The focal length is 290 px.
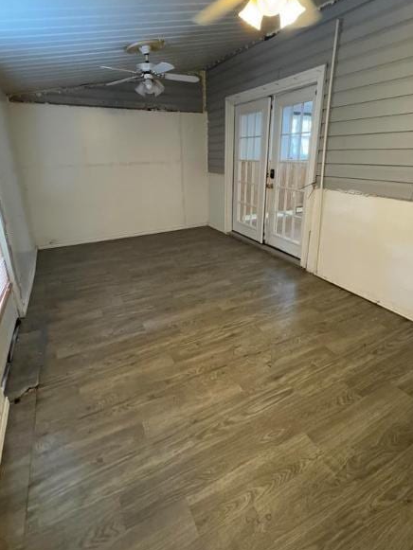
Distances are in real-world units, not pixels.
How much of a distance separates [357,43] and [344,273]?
2.15m

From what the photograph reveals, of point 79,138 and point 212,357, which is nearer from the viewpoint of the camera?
point 212,357

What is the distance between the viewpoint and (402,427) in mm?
1687

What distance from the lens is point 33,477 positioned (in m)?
1.51

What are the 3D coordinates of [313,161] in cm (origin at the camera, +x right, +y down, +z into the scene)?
(117, -126, 310)

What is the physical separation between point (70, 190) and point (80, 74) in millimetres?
1678

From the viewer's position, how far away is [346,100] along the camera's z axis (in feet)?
8.65

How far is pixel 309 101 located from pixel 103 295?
3.13 meters

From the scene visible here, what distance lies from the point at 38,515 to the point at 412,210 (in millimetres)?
3082

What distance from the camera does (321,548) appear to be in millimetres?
1229

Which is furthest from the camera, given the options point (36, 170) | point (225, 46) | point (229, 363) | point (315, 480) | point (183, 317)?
point (36, 170)

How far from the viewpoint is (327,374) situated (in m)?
2.05

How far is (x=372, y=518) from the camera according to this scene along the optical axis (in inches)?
51.7

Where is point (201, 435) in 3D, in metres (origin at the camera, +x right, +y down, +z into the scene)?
(-0.03, 0.87, 1.68)

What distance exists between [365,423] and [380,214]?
1803mm

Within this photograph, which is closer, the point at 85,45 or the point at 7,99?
the point at 85,45

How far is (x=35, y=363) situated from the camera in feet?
7.29

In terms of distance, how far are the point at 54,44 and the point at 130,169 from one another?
247 centimetres

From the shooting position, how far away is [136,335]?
2.51 m

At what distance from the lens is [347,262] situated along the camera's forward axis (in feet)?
10.00

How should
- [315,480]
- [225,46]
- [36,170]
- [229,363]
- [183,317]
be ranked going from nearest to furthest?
[315,480] < [229,363] < [183,317] < [225,46] < [36,170]

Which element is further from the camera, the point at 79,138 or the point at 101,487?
the point at 79,138

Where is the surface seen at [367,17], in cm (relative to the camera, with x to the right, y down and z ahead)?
(137, -220, 229)
